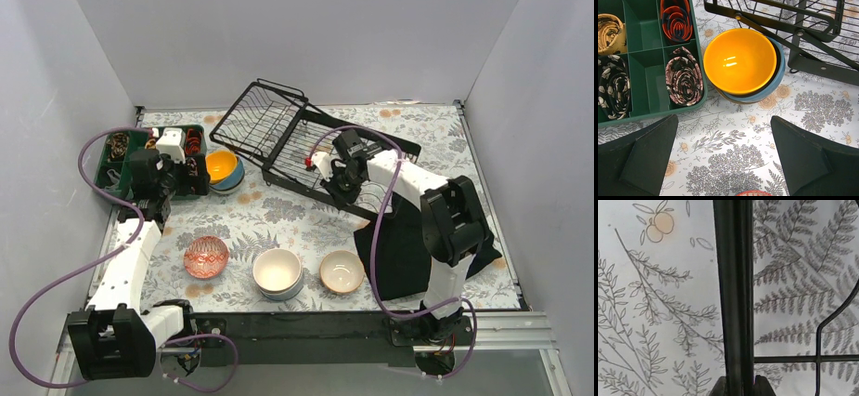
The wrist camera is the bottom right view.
closer: point 671,219 or point 656,373 ... point 671,219
depth of point 799,386 ... 18.9 cm
point 604,322 depth from viewpoint ... 19.1 cm
point 697,295 depth (from camera) ... 17.8 cm
point 707,226 distance from viewpoint ... 16.6 cm
point 847,237 distance from lens ... 15.9 cm
